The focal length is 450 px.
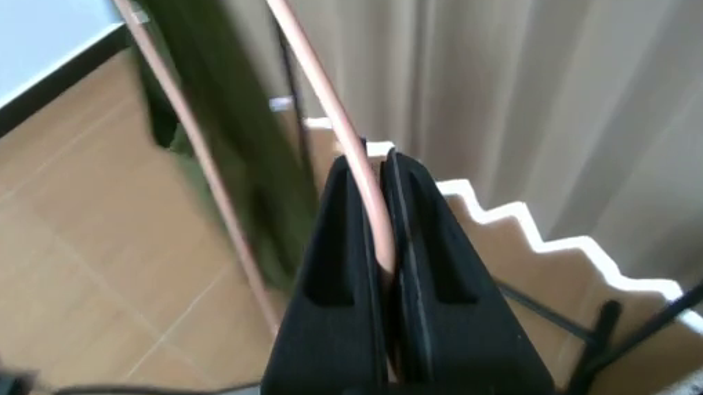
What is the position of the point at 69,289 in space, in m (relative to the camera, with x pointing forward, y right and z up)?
(1.232, -0.780, -0.255)

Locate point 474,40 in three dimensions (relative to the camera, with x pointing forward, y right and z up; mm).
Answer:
(818, 227, 288)

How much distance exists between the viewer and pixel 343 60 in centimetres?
108.2

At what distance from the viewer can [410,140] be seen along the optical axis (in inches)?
46.88

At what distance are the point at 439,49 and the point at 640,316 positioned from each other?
75.2cm

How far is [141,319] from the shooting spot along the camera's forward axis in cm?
116.9

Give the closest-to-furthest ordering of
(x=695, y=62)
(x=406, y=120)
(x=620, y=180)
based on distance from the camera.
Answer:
1. (x=695, y=62)
2. (x=620, y=180)
3. (x=406, y=120)

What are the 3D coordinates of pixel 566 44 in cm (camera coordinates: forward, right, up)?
(72.0, 34.9, 24.7)

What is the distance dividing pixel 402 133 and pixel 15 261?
3.874 feet

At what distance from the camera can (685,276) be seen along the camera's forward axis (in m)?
1.014

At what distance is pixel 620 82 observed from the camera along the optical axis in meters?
0.744

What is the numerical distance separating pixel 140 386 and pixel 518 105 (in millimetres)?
1079

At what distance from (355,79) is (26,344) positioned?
1.098 m

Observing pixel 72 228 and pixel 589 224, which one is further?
pixel 72 228

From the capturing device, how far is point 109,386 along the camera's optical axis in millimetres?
1094

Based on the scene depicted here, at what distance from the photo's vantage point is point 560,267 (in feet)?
3.617

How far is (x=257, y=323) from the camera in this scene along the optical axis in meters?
1.136

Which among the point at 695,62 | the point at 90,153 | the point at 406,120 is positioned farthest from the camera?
the point at 90,153

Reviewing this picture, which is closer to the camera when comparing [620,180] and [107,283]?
[620,180]

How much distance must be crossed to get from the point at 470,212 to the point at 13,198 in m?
1.422

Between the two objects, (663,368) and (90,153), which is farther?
(90,153)

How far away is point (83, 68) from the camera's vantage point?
1680 mm

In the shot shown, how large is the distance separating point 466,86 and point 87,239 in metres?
1.138
